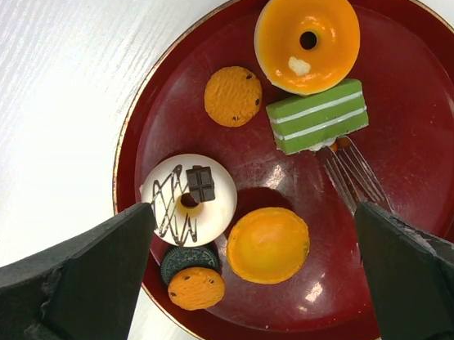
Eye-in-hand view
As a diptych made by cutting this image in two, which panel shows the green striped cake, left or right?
right
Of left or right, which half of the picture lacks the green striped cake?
left
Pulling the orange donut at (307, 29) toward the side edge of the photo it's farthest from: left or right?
left
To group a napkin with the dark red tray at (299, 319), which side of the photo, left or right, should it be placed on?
right
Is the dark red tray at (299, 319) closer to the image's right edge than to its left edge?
yes
